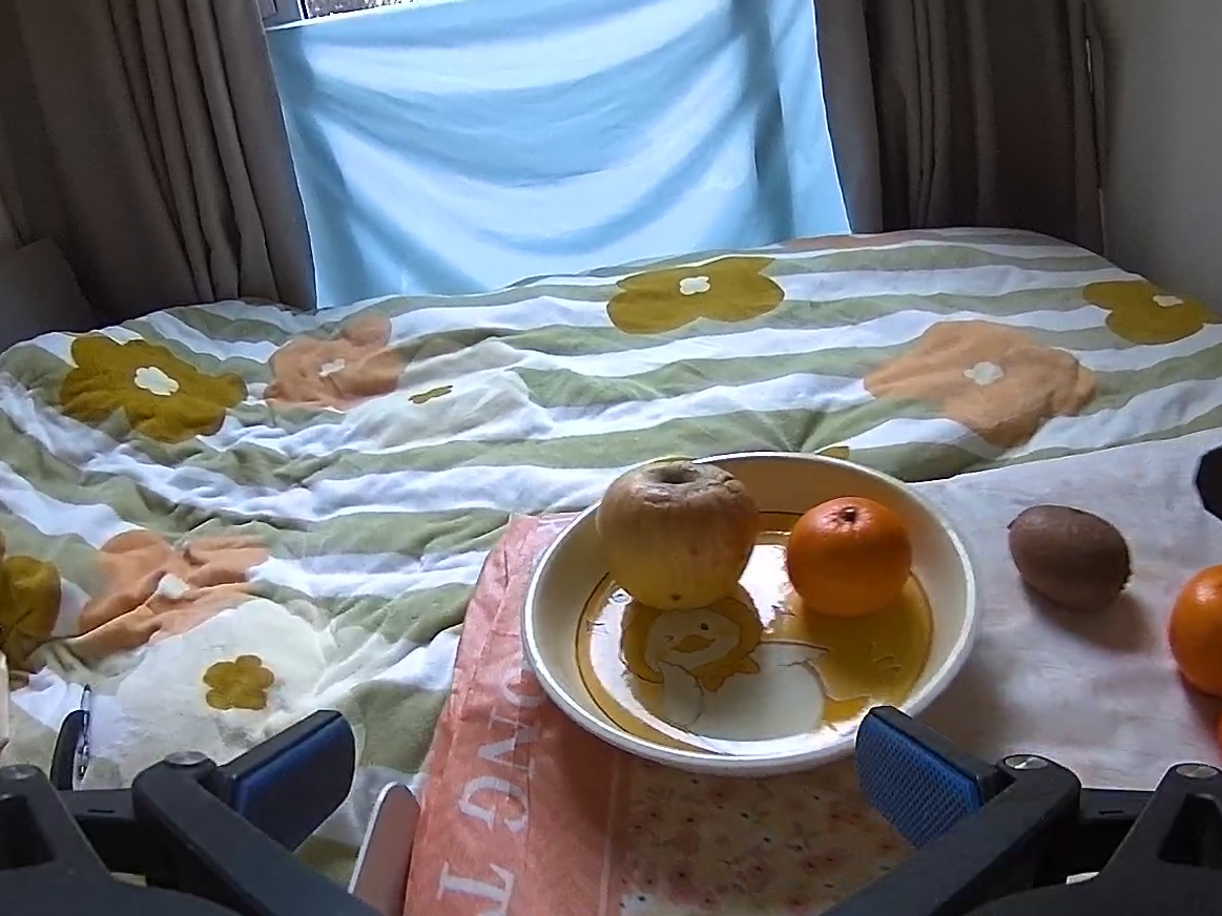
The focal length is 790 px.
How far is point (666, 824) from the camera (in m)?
0.282
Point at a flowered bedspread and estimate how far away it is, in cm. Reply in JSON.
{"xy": [237, 517], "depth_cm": 91.2}
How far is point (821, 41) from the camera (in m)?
1.219
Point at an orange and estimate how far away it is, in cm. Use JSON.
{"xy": [850, 545], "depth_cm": 32.0}
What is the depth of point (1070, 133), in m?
1.195
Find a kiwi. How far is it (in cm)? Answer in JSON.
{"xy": [1072, 555], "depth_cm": 31.3}
